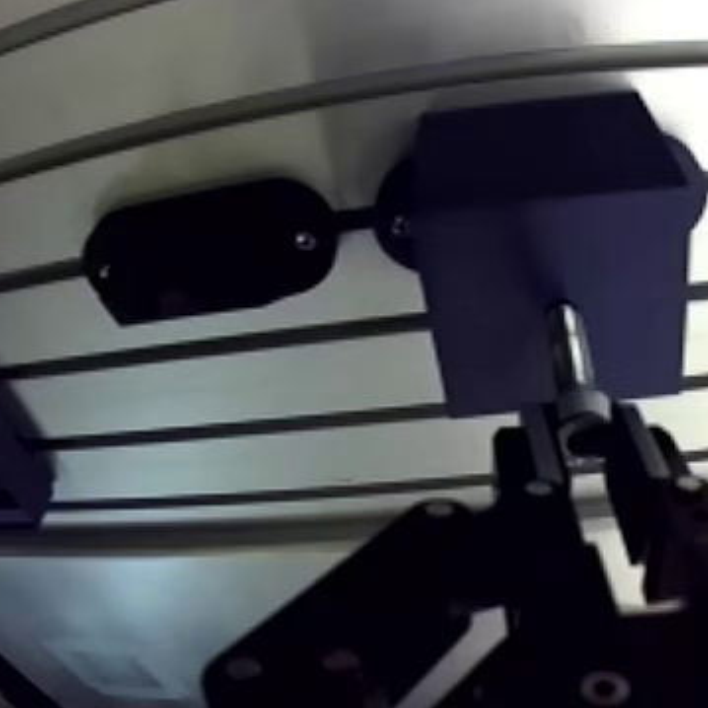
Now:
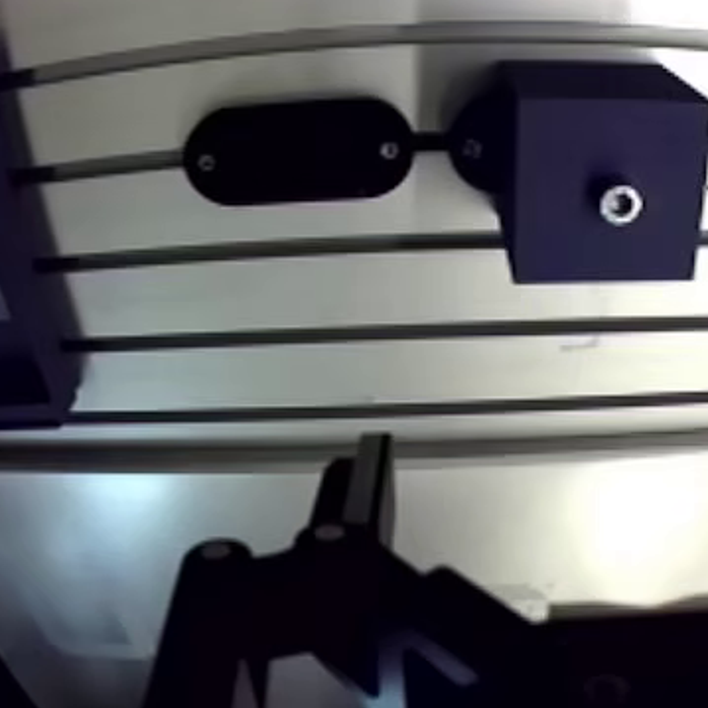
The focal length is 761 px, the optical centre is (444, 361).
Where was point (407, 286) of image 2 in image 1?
[366, 372]
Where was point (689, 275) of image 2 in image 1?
[678, 388]
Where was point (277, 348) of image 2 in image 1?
[239, 439]
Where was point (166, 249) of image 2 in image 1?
[103, 351]
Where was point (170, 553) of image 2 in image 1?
[185, 624]
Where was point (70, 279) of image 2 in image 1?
[15, 386]
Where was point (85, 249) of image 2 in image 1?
[20, 359]
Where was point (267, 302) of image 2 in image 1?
[217, 398]
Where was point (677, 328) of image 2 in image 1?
[693, 385]
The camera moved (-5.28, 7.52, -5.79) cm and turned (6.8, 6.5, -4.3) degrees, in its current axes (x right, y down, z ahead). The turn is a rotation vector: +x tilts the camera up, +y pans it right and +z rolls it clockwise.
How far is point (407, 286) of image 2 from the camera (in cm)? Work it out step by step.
Same point in image 1: (366, 372)
Lens distortion: small
Corrected for the turn = (366, 372) rotated by (-6.8, -6.5, 4.3) degrees = (272, 455)
Disparity in y = 455 − 286 = 169 px
Pixels from centre = 455 − 361 = 94 px
Depth = (focal length × move down − pixels from centre × move ahead) ÷ disparity = (761 × 7.52 − 94 × (-5.79)) ÷ 169 = (5722.72 − (-544.26)) ÷ 169 = 6266.98 ÷ 169 = 37.1 cm
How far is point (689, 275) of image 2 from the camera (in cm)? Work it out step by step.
Same point in image 1: (678, 388)
Lens distortion: too large to triangulate
Depth ≈ 29.2 cm
